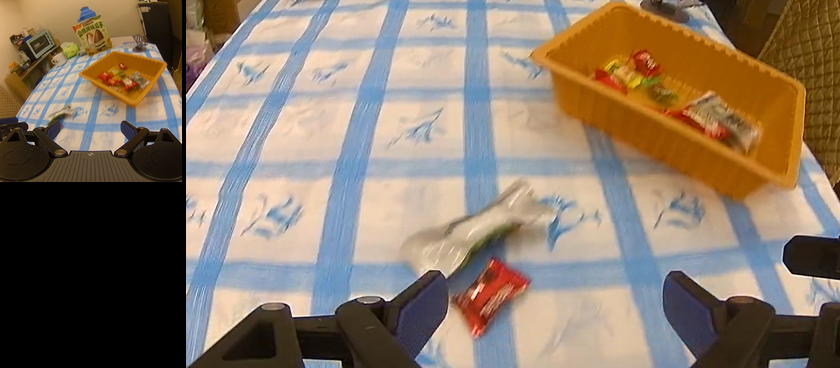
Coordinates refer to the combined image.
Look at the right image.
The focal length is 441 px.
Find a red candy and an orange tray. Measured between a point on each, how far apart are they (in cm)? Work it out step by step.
Red candy: pixel (491, 296), depth ~ 29.0 cm
Orange tray: pixel (691, 154), depth ~ 39.8 cm
Difference in the image plane ~ 19.8 cm
Depth difference = 39.8 - 29.0 = 10.8 cm
Distance = sqrt(difference in the image plane**2 + depth difference**2) = sqrt(19.8**2 + 10.8**2) = 22.6 cm
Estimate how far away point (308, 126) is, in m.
0.395
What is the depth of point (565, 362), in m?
0.279
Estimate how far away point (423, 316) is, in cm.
11.3
